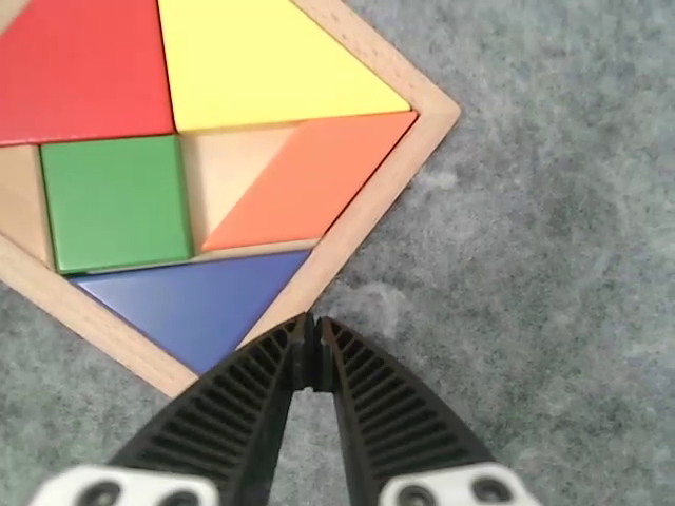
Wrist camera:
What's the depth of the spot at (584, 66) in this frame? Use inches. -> Maybe 6.5 in.
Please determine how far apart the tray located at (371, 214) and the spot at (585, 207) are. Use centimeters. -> It comes to 7.7 cm.
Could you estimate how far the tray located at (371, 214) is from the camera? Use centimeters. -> Its depth is about 15.0 cm.
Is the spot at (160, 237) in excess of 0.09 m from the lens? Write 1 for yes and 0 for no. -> 1
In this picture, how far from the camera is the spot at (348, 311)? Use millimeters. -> Approximately 156 mm.
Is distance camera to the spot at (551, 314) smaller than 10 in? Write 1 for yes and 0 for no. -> 1
